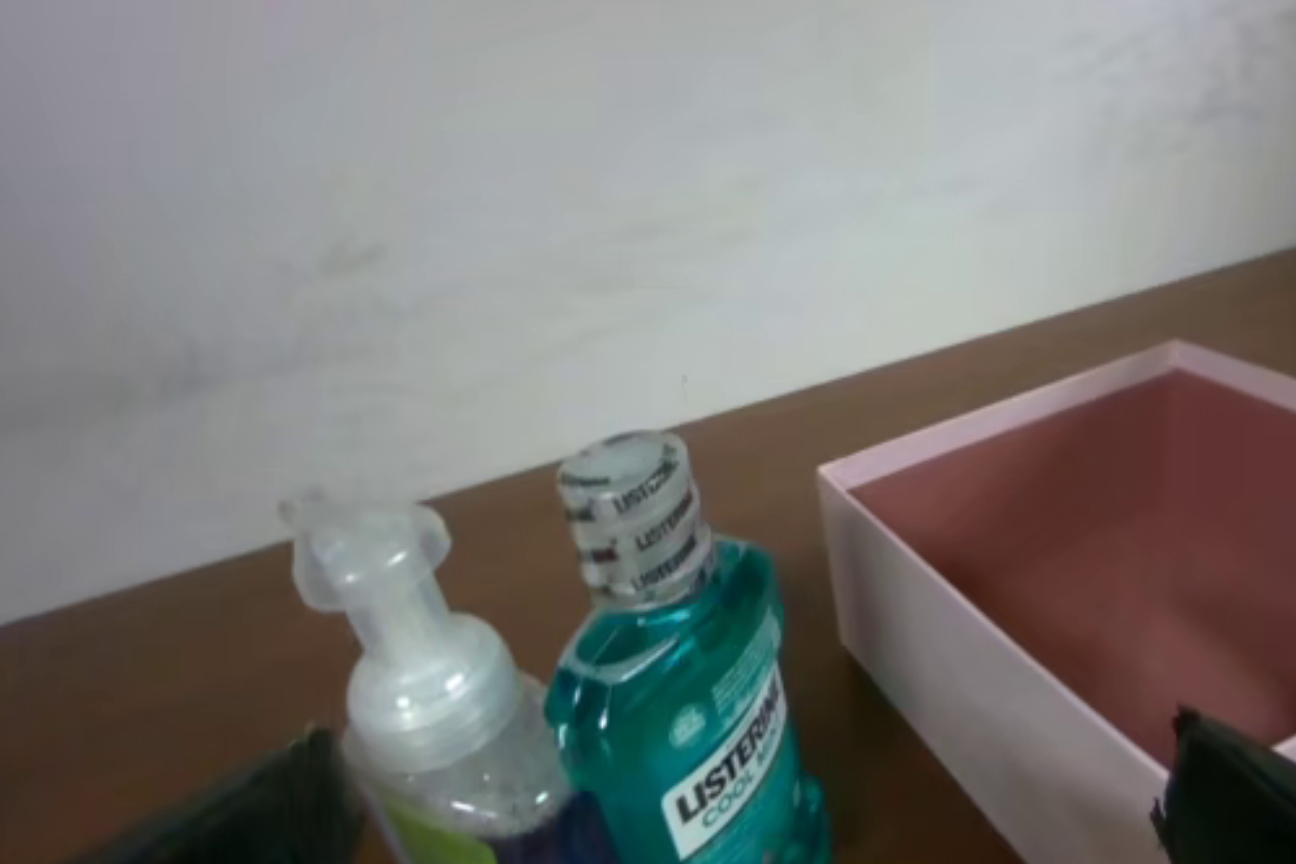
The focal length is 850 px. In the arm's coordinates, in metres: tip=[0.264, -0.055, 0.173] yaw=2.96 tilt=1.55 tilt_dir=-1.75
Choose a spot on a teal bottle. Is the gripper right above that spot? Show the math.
Teal bottle: pixel (667, 711)
Going straight down, the gripper lands: below the picture
Gap right in the picture: about -0.033 m
Gap up in the picture: about 0.081 m
Picture right, in the arm's axes = (cos(yaw), sin(yaw)) = (cos(2.96), sin(2.96)) = (-0.984, 0.181)
Picture up, in the arm's axes = (-sin(yaw), cos(yaw)) = (-0.181, -0.984)
Move = gap right * picture right + gap up * picture up = -0.033 * (-0.984, 0.181) + 0.081 * (-0.181, -0.984) = (0.018, -0.086) m
Goal = tip + move = (0.264, -0.055) + (0.018, -0.086) = (0.282, -0.141) m
Distance to move = sqrt(0.018^2 + (-0.086)^2) = 0.088 m
Lined up (within 0.02 m)? 0.088 >= 0.02, so no
